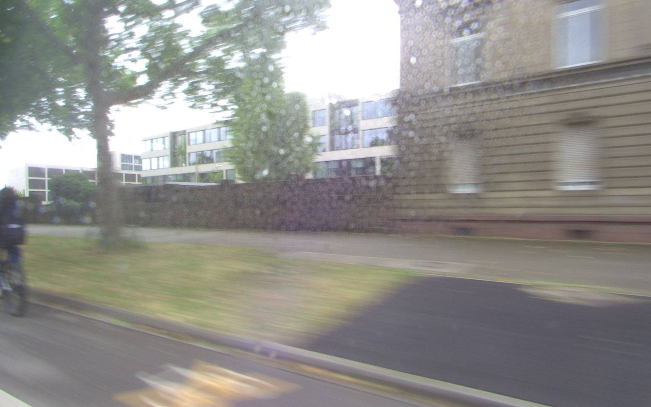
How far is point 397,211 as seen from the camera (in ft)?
50.9

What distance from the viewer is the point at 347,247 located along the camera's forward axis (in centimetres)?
1144

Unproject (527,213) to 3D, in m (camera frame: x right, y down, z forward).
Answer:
(6.86, 0.34, 13.13)

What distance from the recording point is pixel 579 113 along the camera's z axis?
1226 cm

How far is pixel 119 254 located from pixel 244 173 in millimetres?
23300

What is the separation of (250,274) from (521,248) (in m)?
7.90

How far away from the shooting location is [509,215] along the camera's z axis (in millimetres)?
13378

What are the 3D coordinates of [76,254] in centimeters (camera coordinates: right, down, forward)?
(-699, 136, 1038)

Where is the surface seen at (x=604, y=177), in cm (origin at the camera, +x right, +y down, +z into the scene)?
(865, -77, 1208)

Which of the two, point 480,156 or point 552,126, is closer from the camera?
point 552,126

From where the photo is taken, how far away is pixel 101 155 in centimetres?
1111

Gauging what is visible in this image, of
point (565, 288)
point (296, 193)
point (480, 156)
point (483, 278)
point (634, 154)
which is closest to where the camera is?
point (565, 288)

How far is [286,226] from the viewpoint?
18259 millimetres

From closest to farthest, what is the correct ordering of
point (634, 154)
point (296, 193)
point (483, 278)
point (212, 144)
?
point (483, 278)
point (634, 154)
point (296, 193)
point (212, 144)

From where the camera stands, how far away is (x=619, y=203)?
11800 millimetres

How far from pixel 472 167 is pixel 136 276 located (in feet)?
38.8

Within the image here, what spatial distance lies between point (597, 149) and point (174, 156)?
7514cm

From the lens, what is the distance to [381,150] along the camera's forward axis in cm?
5246

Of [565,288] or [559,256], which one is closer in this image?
[565,288]

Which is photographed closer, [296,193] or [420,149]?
[420,149]

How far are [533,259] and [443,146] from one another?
6209 millimetres

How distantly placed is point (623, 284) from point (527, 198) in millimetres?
6798

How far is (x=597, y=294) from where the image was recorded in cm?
618
